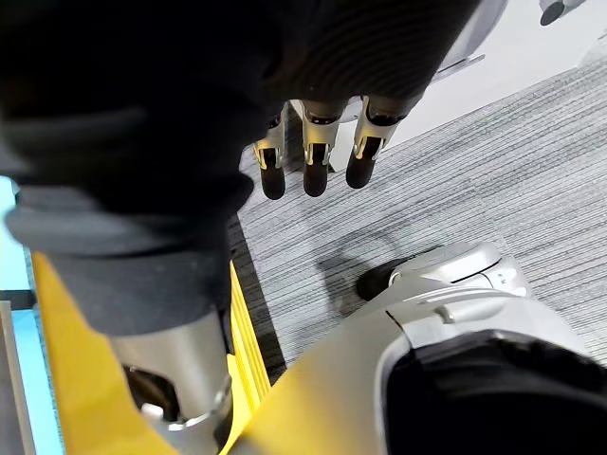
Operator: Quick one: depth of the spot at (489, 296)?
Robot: 5.5 inches
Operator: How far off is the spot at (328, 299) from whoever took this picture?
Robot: 23.0 inches
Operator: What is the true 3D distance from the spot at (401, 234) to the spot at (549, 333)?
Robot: 16.4 inches
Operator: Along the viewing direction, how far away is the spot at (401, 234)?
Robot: 21.1 inches
